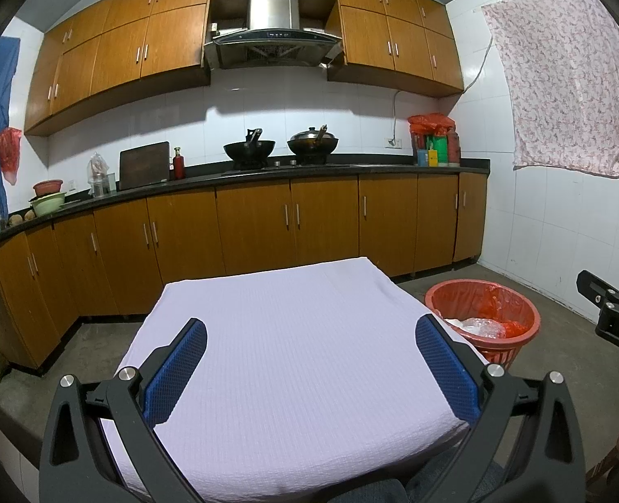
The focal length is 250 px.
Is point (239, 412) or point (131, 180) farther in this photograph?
point (131, 180)

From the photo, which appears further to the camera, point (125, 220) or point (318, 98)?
point (318, 98)

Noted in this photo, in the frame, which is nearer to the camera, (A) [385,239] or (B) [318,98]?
(A) [385,239]

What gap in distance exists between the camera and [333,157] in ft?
5.874

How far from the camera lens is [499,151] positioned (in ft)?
4.483

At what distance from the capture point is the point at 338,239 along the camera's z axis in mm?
1387

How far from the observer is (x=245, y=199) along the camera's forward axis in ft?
3.953

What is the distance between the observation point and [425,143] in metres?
1.791

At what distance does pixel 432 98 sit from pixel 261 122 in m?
1.582

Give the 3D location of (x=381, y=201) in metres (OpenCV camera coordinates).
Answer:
(0.413, -0.286, 1.384)

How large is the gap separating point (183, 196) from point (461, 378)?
1.290m

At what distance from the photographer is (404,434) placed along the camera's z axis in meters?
0.212

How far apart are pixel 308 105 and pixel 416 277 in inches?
57.81

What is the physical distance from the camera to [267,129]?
1619 mm

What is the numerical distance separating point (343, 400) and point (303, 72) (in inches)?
78.27

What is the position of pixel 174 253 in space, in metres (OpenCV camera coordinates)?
(-0.706, 0.012, 1.189)

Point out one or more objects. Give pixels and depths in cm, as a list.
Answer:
- table (297, 349): 37.9 cm

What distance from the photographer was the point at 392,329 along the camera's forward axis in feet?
1.326
